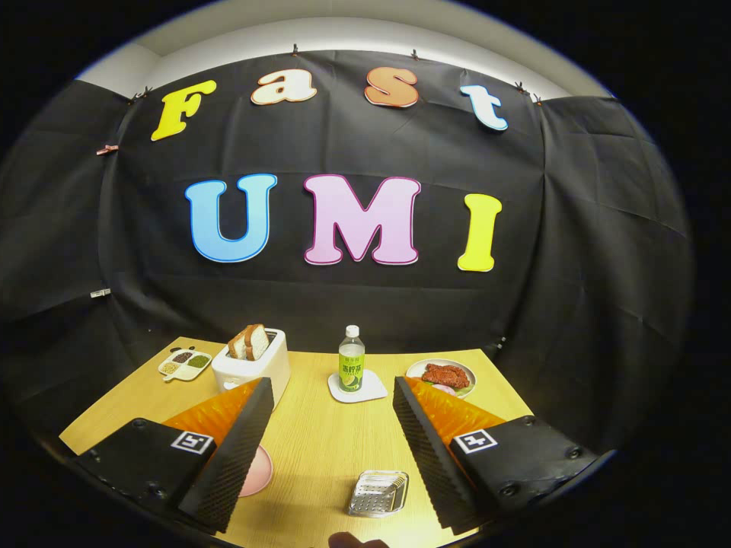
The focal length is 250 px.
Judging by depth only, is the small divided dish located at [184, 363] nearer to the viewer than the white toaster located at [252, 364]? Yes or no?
No.
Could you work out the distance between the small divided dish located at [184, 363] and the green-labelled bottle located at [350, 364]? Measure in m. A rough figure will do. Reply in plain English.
The estimated distance from the green-labelled bottle located at [350, 364] to the small divided dish located at [184, 363] is 0.54m.
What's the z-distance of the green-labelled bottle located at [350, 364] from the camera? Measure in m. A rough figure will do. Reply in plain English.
From the lens, the green-labelled bottle located at [350, 364] is about 0.53m away.
